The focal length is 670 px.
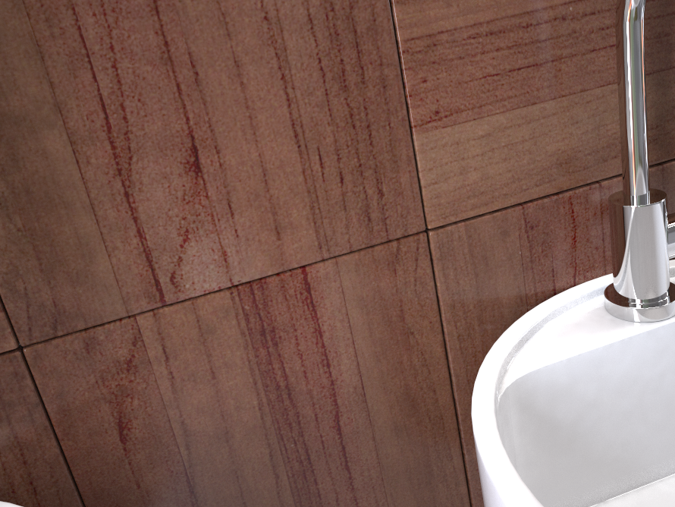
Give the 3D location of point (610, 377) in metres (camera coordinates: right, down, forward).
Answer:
(0.21, 0.10, 0.53)

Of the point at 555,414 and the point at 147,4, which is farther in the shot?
the point at 555,414

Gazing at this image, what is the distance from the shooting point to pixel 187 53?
0.45m

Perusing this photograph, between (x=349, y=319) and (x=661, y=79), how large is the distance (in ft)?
1.06

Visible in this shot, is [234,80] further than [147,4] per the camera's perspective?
Yes

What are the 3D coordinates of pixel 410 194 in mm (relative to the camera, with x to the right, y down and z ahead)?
(57, -46, 523)

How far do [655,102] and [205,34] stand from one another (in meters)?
0.37

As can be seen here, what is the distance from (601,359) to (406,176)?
0.67 ft

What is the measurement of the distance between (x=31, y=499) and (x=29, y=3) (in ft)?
1.18

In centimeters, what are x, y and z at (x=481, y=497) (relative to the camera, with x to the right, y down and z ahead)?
(13, 23, 63)

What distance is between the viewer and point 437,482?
2.02 feet

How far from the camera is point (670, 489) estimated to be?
561 millimetres

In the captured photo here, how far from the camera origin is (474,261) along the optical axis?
1.82 feet

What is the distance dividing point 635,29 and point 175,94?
321 millimetres

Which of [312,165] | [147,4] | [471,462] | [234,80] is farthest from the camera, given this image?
[471,462]

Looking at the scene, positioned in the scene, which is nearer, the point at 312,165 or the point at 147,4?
the point at 147,4

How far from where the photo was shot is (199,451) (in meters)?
0.54

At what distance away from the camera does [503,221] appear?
0.55m

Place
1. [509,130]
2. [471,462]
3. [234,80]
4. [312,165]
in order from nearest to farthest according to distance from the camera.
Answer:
[234,80] → [312,165] → [509,130] → [471,462]

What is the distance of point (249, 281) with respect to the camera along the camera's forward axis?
512mm

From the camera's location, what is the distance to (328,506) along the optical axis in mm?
591

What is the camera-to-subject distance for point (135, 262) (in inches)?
18.9

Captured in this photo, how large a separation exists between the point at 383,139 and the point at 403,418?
24cm
